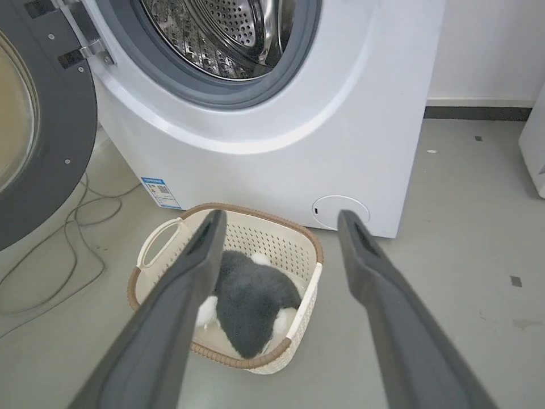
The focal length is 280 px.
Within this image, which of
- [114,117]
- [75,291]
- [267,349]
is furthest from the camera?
[75,291]

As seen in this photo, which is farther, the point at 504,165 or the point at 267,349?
the point at 504,165

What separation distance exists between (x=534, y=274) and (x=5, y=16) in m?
0.934

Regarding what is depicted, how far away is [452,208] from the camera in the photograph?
0.631m

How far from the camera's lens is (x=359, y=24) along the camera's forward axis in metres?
0.325

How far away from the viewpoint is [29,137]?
0.414 meters

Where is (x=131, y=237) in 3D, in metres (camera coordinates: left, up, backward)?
(0.383, -0.090, -0.761)

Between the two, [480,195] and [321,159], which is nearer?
[321,159]

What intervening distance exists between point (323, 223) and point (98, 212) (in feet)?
2.318

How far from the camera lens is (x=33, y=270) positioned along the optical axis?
749 mm

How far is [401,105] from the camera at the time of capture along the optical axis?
36.4 centimetres

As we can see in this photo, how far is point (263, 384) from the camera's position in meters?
0.463

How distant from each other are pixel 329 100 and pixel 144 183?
517mm

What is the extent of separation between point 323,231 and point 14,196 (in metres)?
0.573

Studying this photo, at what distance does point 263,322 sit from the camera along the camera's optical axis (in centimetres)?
41.5

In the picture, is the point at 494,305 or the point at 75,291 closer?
the point at 494,305

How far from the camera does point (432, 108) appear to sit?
2.735ft

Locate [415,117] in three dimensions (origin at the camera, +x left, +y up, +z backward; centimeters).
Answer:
(-19.2, 11.8, -37.0)

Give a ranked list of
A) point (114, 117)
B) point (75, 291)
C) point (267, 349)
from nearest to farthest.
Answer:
point (267, 349) < point (114, 117) < point (75, 291)

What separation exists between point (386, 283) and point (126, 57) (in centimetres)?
55.2

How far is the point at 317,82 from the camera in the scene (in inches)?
15.54

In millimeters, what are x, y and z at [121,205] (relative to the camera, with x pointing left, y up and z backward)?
(469, -3, -867)

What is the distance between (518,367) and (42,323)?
92.7 cm
